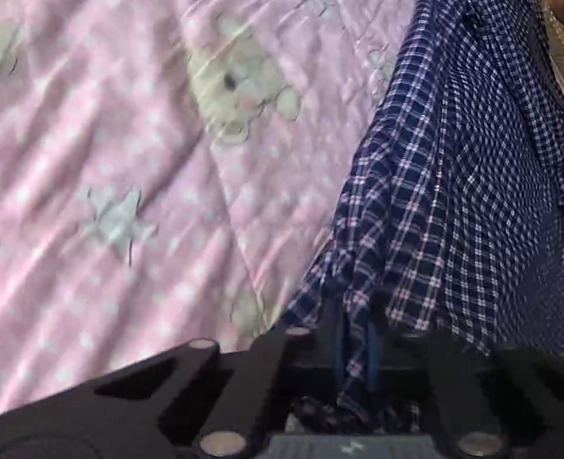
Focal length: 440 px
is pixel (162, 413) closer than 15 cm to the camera yep
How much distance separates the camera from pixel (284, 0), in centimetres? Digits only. 20.6
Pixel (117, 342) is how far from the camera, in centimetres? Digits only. 12.6
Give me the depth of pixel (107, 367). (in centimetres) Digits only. 12.1
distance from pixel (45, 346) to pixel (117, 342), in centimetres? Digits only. 2.4
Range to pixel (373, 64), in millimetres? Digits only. 249
